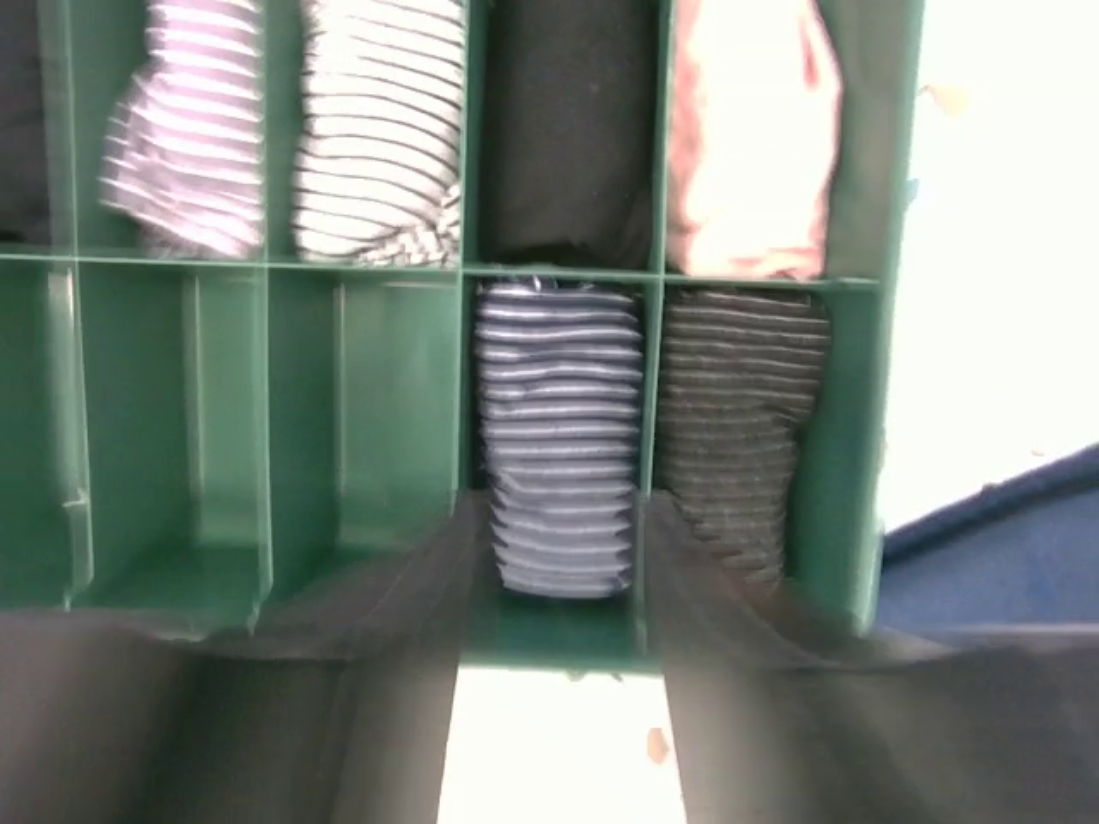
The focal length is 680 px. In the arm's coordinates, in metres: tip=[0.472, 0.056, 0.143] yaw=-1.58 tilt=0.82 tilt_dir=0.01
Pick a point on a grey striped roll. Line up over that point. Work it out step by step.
Grey striped roll: pixel (558, 352)
Going straight down, the gripper lands at: (565, 469)
Error right in the image ≈ -0.001 m
Error up in the image ≈ 0.035 m
Image right, in the arm's axes = (cos(yaw), sin(yaw)) = (cos(-1.58), sin(-1.58)) = (-0.009, -1.000)
Image up, in the arm's axes = (-sin(yaw), cos(yaw)) = (1.000, -0.009)
Move = error right × image right + error up × image up = -0.001 × (-0.009, -1.000) + 0.035 × (1.000, -0.009) = (0.035, 0.001) m
Target = tip + move = (0.472, 0.056) + (0.035, 0.001) = (0.507, 0.057) m
Length of the move = √(0.035² + 0.001²) = 0.035 m
Lined up before moving (within 0.02 m)? 0.035 ≥ 0.02, so no
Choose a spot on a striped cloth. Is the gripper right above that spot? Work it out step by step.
Striped cloth: pixel (383, 76)
Going straight down, the gripper lands at: (565, 469)
Error right in the image ≈ -0.054 m
Error up in the image ≈ 0.119 m
Image right, in the arm's axes = (cos(yaw), sin(yaw)) = (cos(-1.58), sin(-1.58)) = (-0.009, -1.000)
Image up, in the arm's axes = (-sin(yaw), cos(yaw)) = (1.000, -0.009)
Move = error right × image right + error up × image up = -0.054 × (-0.009, -1.000) + 0.119 × (1.000, -0.009) = (0.119, 0.053) m
Target = tip + move = (0.472, 0.056) + (0.119, 0.053) = (0.591, 0.109) m
Length of the move = √(0.119² + 0.053²) = 0.130 m
Lined up (within 0.02 m)? 0.130 ≥ 0.02, so no
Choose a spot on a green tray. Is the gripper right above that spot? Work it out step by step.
Green tray: pixel (227, 433)
Going straight down, the gripper lands at: (565, 469)
Error right in the image ≈ -0.137 m
Error up in the image ≈ 0.007 m
Image right, in the arm's axes = (cos(yaw), sin(yaw)) = (cos(-1.58), sin(-1.58)) = (-0.009, -1.000)
Image up, in the arm's axes = (-sin(yaw), cos(yaw)) = (1.000, -0.009)
Move = error right × image right + error up × image up = -0.137 × (-0.009, -1.000) + 0.007 × (1.000, -0.009) = (0.008, 0.137) m
Target = tip + move = (0.472, 0.056) + (0.008, 0.137) = (0.480, 0.193) m
Length of the move = √(0.008² + 0.137²) = 0.137 m
Lined up (within 0.02 m)? 0.137 ≥ 0.02, so no
